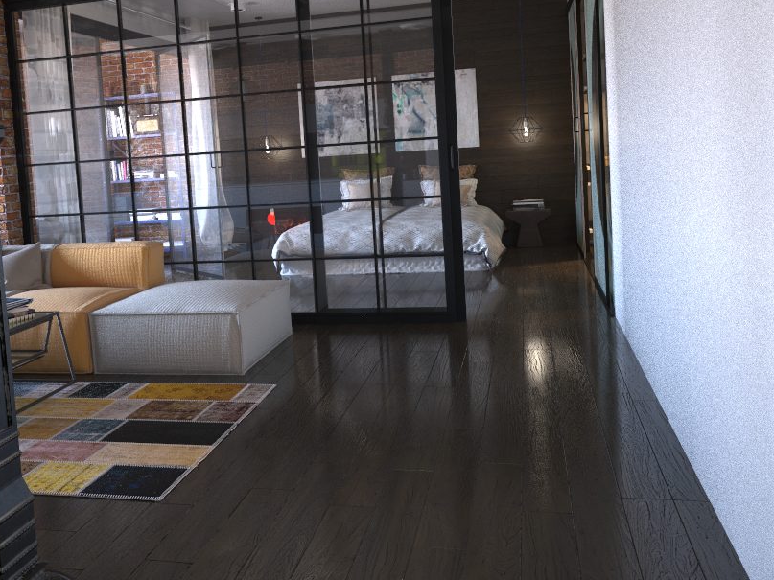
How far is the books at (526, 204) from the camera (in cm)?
911.2
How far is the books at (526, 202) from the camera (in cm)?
911.3
